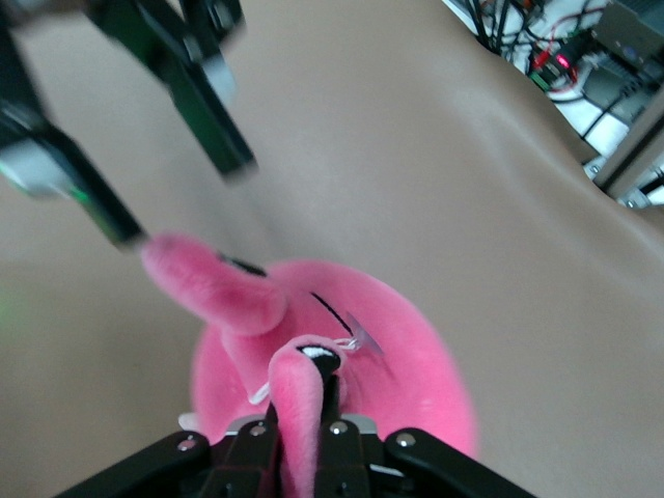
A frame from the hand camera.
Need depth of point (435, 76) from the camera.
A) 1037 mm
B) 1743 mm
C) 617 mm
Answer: C) 617 mm
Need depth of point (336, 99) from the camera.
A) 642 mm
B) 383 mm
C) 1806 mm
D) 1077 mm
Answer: A) 642 mm
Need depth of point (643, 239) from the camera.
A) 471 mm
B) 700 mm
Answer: A) 471 mm
